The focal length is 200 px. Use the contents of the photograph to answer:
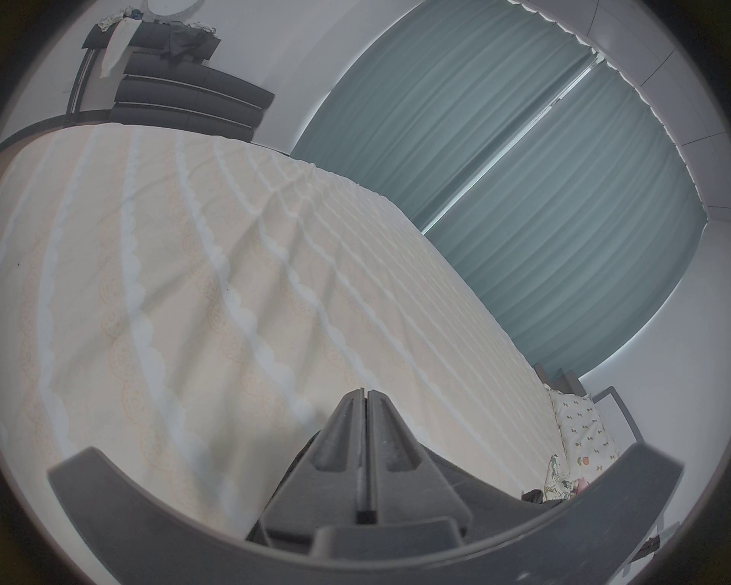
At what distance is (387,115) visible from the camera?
1226mm

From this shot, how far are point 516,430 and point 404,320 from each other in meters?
0.406

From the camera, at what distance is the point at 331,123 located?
1437 millimetres

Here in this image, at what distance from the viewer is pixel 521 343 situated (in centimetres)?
126.2

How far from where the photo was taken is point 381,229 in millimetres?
566

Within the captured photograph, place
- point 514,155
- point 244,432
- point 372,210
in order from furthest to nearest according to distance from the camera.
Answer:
point 514,155, point 372,210, point 244,432

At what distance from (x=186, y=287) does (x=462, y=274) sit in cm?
148.5

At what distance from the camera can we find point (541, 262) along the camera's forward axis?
1063 millimetres

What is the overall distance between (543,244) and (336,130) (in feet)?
6.195

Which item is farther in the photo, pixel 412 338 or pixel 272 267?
pixel 412 338

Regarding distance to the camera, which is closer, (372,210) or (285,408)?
(285,408)

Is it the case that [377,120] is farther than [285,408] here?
Yes

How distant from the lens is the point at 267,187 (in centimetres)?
30.0

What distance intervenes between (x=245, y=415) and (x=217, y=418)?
0.018 metres

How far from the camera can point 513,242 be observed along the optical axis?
112.3 cm

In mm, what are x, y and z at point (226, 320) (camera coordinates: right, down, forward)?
(-107, 21, 132)

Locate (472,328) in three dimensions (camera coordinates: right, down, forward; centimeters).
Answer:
(32.8, 10.9, 55.7)

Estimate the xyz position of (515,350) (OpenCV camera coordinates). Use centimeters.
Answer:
(81.9, 31.4, 89.5)

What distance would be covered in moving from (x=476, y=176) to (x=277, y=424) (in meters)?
1.561

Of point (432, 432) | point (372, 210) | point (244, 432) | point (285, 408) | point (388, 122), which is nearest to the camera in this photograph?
point (244, 432)

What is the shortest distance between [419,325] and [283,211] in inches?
11.52

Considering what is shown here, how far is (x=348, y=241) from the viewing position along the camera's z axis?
36.4 centimetres

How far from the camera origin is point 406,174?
132.5cm
